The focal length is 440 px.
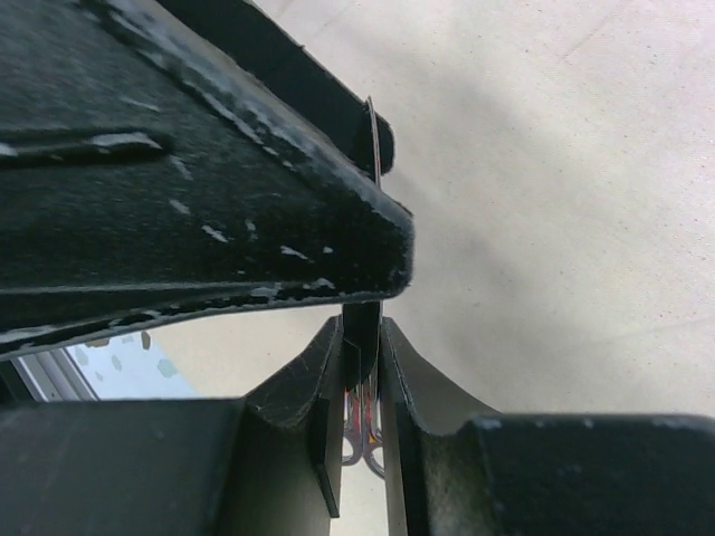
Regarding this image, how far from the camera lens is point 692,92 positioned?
0.510 feet

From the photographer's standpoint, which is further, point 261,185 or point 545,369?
point 545,369

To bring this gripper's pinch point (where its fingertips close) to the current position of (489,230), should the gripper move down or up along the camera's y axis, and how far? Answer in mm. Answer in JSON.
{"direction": "up", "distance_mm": 36}

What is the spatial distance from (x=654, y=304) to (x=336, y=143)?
13.0 centimetres

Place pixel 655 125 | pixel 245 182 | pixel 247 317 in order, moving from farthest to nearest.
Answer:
pixel 247 317
pixel 655 125
pixel 245 182

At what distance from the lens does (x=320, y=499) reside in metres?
0.07

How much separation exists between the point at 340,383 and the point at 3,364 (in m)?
0.35

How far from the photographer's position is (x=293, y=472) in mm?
53

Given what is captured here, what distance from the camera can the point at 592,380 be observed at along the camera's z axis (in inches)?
6.58

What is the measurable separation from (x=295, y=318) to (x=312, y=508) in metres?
0.16

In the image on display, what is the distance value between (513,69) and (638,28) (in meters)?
0.04

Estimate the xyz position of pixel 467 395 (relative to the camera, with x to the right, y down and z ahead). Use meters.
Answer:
(0.019, 0.023, 0.082)

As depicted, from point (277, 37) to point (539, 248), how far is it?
125 mm

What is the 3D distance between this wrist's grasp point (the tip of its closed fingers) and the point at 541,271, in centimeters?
7.8

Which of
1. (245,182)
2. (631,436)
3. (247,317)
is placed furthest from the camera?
(247,317)

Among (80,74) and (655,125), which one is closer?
(80,74)

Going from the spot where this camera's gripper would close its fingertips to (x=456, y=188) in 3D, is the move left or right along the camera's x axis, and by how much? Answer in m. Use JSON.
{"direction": "right", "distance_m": 0.040}

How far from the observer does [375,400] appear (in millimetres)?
132

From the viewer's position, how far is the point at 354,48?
212 mm

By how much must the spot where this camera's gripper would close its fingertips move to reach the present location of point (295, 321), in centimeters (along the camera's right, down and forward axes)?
(-3.4, 0.5, 7.3)

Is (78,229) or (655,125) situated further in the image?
(655,125)

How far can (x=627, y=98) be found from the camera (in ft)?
0.54

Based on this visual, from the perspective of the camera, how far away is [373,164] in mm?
115

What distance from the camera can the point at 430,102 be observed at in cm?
19.6

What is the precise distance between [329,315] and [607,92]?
150 millimetres

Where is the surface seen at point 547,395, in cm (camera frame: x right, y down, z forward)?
(7.2, 4.8, 17.4)

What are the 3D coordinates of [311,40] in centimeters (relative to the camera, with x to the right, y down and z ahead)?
(-2.8, -11.9, 22.2)
